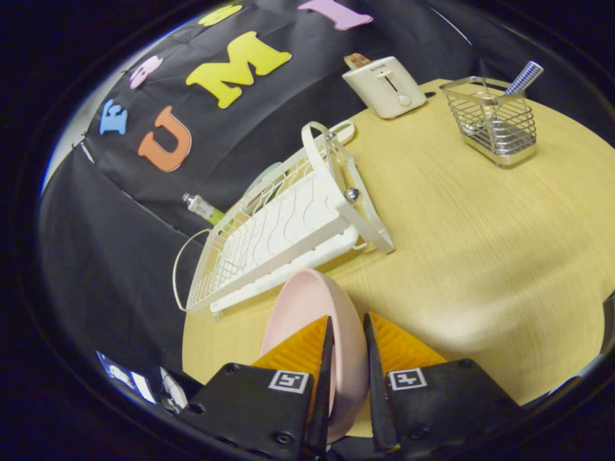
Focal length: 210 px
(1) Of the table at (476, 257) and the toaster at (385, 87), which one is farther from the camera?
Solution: The toaster
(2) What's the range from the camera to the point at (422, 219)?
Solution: 19.2 centimeters
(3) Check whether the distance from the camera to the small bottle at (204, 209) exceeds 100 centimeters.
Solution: No
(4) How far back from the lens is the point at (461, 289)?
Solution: 12.1 centimeters
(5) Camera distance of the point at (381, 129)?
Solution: 41.0 centimeters
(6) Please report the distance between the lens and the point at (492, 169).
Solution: 14.9 centimeters
